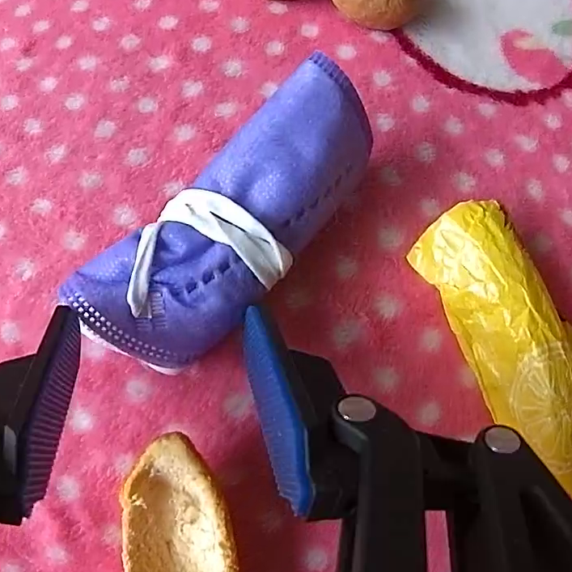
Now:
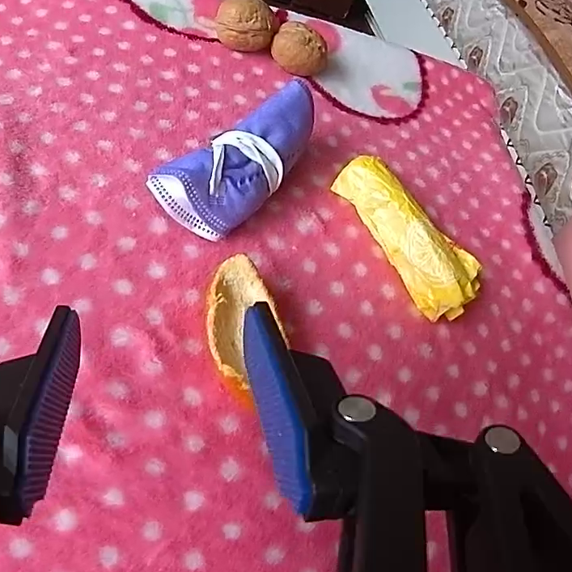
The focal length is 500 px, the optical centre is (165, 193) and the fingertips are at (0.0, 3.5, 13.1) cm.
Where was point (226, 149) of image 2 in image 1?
[164, 231]
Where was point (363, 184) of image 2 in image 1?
[457, 265]
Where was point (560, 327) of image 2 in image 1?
out of view
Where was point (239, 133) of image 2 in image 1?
[193, 194]
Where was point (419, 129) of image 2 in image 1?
out of view
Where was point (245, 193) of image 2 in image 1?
[199, 306]
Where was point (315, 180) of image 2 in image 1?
[384, 237]
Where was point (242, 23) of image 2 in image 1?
out of view
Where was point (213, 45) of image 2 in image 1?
out of view
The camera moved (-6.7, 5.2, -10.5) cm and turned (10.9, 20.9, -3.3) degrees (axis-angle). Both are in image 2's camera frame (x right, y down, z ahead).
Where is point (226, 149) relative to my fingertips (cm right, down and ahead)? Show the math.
Match in image 1: (164, 231)
Lens distortion: small
Corrected for the turn = (164, 231) rotated by (-10.9, -20.9, 3.3) degrees = (-37, 331)
Parallax in x = -37 - 226 = -263 px
Pixels from centre = -37 - 165 = -202 px
Depth = (focal length · move right - pixels from centre · move ahead) / parallax = (500 · (-6.7) - (-202) · (-10.5)) / (-263) = (-3350 - 2121) / (-263) = -5471 / (-263) = 20.8 cm
Right of the camera = (x - centre x) · depth / focal length = (226 - 165) · 20.8 / 500 = 2.5 cm
Down from the camera = (y - centre y) · depth / focal length = (149 - 193) · 20.8 / 500 = -1.8 cm
Offset = (right, down, depth) - fingertips = (2.5, -1.8, 20.8) - (0.0, 3.5, 13.1) = (2.5, -5.3, 7.7) cm
If I closed now, would that point be between the fingertips? no
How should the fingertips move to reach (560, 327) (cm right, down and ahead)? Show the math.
Match in image 1: out of view, so can't triangulate
Depth by eye ≈ 21.3 cm
Right of the camera ≈ 22.7 cm
Down from the camera ≈ 7.7 cm
Offset = (right, down, depth) - fingertips = (22.7, 7.7, 21.3) - (0.0, 3.5, 13.1) = (22.7, 4.2, 8.2) cm
If I closed now, would that point be between the fingertips? no
